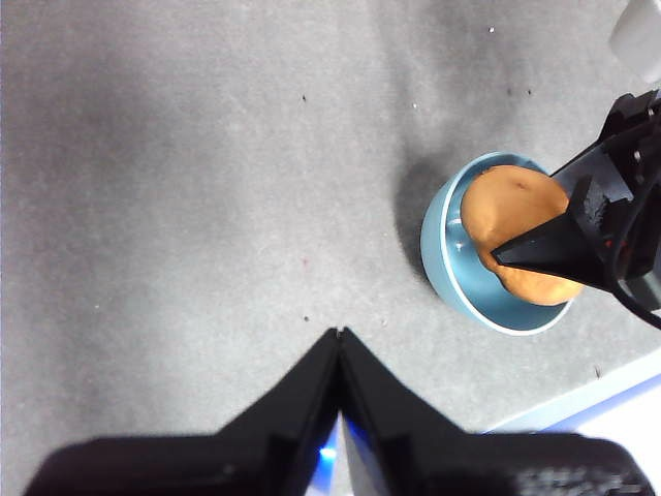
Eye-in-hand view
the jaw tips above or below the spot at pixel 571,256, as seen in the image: below
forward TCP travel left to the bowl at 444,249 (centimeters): 16.1
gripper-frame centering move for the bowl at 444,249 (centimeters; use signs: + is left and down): -6.4, 2.9
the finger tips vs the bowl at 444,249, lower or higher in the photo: lower
